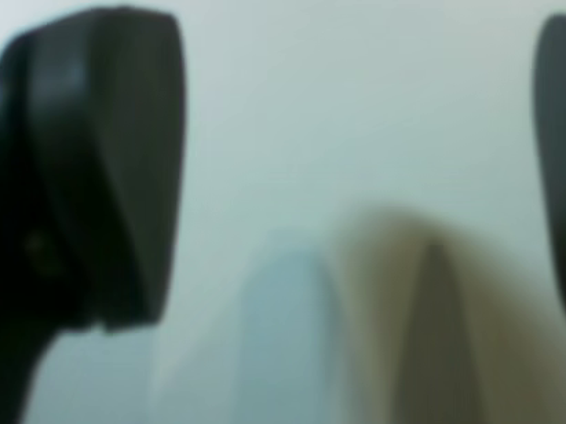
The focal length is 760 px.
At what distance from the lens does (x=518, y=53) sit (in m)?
0.155

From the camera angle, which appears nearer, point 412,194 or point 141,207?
point 141,207

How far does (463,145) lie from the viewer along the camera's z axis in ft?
0.505

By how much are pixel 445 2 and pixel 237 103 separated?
0.164 ft

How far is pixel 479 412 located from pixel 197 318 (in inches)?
2.27

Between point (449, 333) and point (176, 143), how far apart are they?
0.237ft

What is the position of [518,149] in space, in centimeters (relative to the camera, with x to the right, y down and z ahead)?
(4.9, -1.3, 15.3)

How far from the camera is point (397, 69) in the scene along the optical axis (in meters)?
0.157

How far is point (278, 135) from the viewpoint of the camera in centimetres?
15.7

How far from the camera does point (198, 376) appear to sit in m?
0.153

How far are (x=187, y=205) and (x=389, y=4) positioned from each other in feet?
0.198

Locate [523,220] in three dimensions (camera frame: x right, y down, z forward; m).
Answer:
(0.049, 0.002, 0.151)

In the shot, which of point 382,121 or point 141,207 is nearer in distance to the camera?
point 141,207

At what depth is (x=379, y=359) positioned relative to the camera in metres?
0.150

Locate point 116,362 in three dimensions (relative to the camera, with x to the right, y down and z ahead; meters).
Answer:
(-0.032, 0.029, 0.155)

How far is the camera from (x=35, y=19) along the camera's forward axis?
0.165m

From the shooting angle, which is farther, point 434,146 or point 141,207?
point 434,146

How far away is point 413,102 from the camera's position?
6.13 inches

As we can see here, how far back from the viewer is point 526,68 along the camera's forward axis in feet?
0.507

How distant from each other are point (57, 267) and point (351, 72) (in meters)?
0.088

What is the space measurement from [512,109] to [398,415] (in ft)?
0.215
